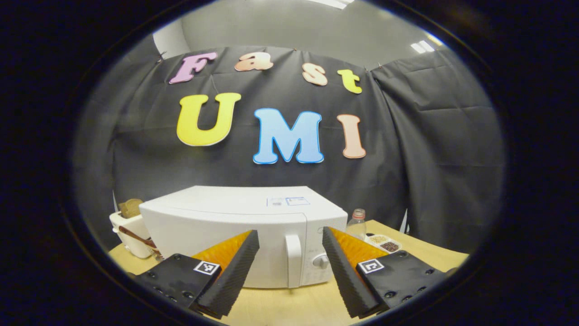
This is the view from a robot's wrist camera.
Can you measure the surface at (223,177) to the surface at (215,163)?
8.8 cm

Looking at this photo, what's the depth of the surface at (330,136)?
77.5 cm

I'd like the distance from the camera to the surface at (342,251).
9.3 cm

